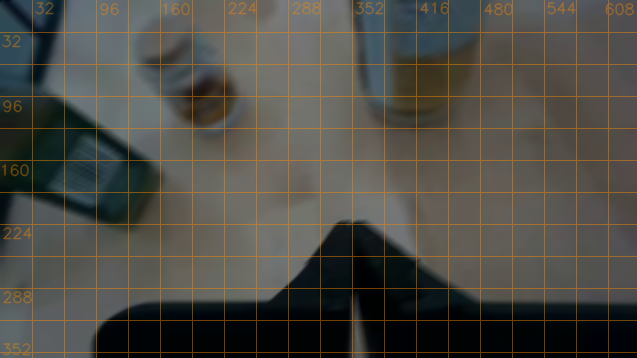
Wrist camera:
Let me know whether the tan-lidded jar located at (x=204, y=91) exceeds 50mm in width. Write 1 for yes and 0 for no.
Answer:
0
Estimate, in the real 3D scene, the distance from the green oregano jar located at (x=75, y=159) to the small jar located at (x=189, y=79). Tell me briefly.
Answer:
Somewhere around 67mm.
